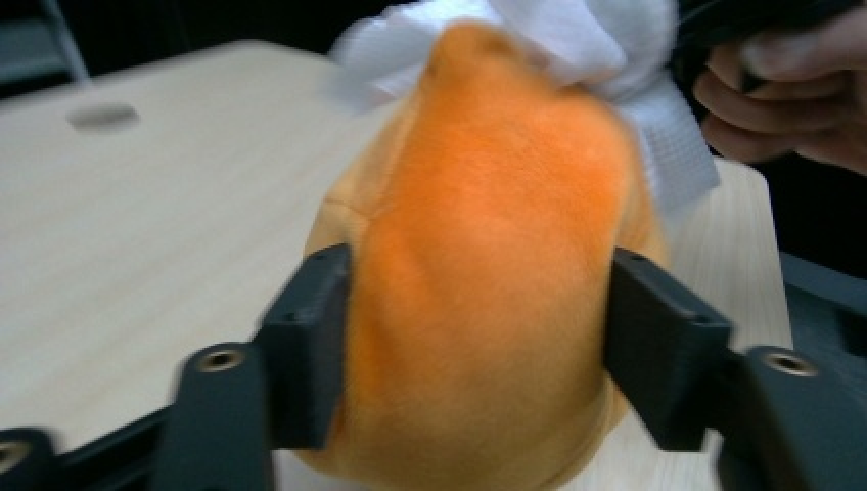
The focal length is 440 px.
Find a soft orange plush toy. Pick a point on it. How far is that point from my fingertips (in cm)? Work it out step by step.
Where the fingertips would meet: at (473, 271), depth ≈ 11.2 cm
Soft orange plush toy: at (483, 209), depth ≈ 8.7 cm
Forward = object depth - fingertip depth = 8.7 - 11.2 = -2.5 cm
Right of the fingertips ≈ 0.0 cm
Down from the fingertips ≈ -1.4 cm
Straight-line distance = sqrt(forward^2 + right^2 + down^2) = sqrt((-2.5)^2 + 0.0^2 + (-1.4)^2) = 2.9 cm
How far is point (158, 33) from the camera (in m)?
1.372
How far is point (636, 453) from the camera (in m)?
0.173
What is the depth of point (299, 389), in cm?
6.9
